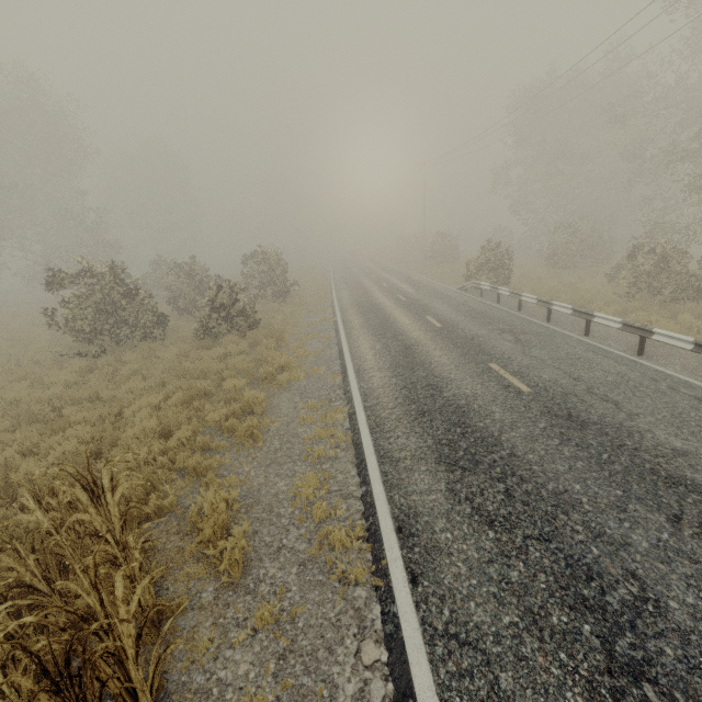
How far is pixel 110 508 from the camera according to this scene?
3922mm

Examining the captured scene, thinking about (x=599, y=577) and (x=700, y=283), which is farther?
(x=700, y=283)

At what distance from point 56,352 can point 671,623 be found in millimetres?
16632

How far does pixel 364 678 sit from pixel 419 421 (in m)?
4.19

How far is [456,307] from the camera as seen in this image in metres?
16.0

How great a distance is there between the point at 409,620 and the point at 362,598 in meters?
0.59

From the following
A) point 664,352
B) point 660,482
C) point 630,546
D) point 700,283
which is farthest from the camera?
point 700,283

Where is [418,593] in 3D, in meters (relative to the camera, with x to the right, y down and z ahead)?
(0.70, 2.53, 3.66)

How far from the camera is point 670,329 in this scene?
9992 millimetres

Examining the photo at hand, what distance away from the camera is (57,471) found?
150 inches

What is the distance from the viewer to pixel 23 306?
2930 cm

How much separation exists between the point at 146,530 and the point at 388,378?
19.2 feet

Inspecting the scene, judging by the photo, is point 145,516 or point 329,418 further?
point 329,418

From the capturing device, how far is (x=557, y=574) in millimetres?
3660

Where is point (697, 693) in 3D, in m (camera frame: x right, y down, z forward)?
(2.62, 2.60, 2.66)

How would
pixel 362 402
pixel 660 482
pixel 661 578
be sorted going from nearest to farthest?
pixel 661 578
pixel 660 482
pixel 362 402

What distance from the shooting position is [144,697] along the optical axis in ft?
9.50

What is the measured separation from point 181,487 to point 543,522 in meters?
5.46

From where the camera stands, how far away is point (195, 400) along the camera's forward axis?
8.79m

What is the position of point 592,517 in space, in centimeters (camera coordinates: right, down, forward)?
(294, 202, 427)

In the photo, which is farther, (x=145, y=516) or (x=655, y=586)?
(x=145, y=516)
